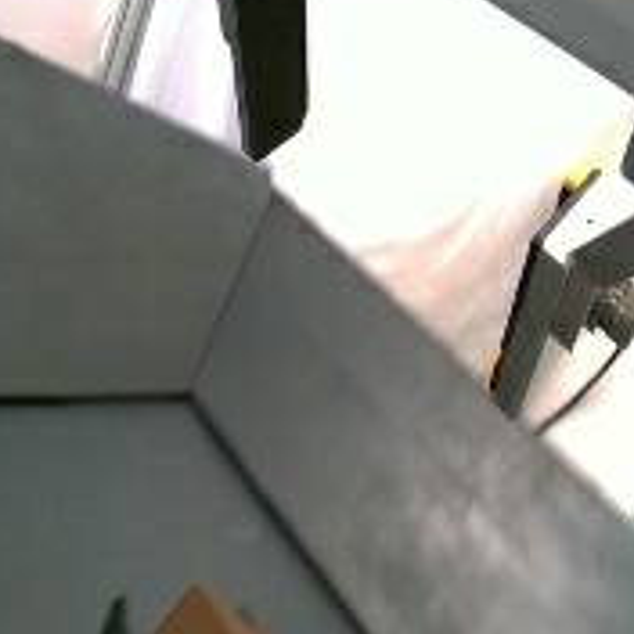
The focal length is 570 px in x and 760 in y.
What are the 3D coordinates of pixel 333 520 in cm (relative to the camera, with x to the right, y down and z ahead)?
(1.4, 12.7, 46.3)

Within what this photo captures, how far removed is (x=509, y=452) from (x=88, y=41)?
0.863 metres

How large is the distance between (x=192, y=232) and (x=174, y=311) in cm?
6.7

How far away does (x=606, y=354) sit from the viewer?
0.552 metres

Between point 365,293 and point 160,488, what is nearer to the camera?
point 160,488

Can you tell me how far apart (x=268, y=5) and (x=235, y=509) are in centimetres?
37.6

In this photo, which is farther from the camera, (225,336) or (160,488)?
(225,336)

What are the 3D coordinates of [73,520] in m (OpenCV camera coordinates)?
(-0.157, 0.099, 0.368)

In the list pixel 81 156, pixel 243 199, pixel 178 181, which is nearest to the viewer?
pixel 81 156

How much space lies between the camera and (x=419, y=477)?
478 millimetres

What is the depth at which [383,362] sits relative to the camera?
542mm

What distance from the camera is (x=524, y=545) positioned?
0.440 metres

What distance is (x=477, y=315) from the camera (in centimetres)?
62.6

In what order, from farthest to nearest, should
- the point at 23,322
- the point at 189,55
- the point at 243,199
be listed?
the point at 189,55, the point at 243,199, the point at 23,322

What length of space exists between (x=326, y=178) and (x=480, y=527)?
0.398m

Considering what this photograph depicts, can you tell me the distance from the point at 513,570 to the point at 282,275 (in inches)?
12.58

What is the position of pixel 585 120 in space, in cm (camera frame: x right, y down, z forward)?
(27.1, -14.9, 56.0)

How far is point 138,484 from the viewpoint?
42.5 cm

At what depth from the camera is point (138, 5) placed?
0.971 metres

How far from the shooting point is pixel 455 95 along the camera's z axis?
0.649 metres

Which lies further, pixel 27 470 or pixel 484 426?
pixel 484 426

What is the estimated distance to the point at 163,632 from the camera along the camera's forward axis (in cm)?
17.7

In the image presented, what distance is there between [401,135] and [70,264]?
0.392 m
